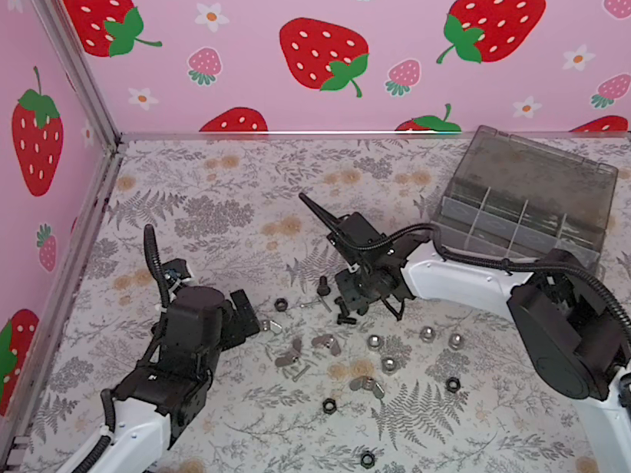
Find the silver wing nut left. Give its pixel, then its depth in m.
(289, 356), 0.906 m
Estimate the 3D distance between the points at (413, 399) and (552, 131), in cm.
71.2
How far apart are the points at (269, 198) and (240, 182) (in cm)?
7.4
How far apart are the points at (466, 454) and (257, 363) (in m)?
0.350
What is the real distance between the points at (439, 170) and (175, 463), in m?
0.722
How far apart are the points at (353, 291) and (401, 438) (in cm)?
22.8
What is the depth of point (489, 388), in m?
0.887
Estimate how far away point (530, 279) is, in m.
0.580
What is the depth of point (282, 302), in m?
0.975
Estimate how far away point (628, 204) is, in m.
1.122
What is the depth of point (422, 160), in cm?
120.0
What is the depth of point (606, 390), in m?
0.567
